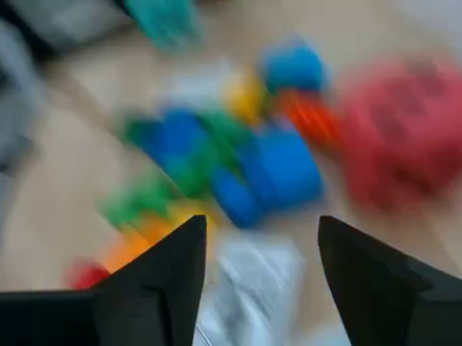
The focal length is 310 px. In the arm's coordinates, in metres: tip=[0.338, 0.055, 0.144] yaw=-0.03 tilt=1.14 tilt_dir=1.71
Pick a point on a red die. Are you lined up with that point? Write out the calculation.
Red die: at (415, 120)
Where the gripper would land if lowered vertically: (322, 338)
Error right in the image ≈ 0.089 m
Error up in the image ≈ 0.101 m
Image right, in the arm's axes = (cos(yaw), sin(yaw)) = (cos(-0.03), sin(-0.03)) = (1.000, -0.030)
Image up, in the arm's axes = (-sin(yaw), cos(yaw)) = (0.030, 1.000)
Move = error right × image right + error up × image up = 0.089 × (1.000, -0.030) + 0.101 × (0.030, 1.000) = (0.092, 0.098) m
Target = tip + move = (0.338, 0.055) + (0.092, 0.098) = (0.430, 0.153) m
Distance to move = √(0.092² + 0.098²) = 0.134 m
Lined up (within 0.02 m)? 0.134 ≥ 0.02, so no
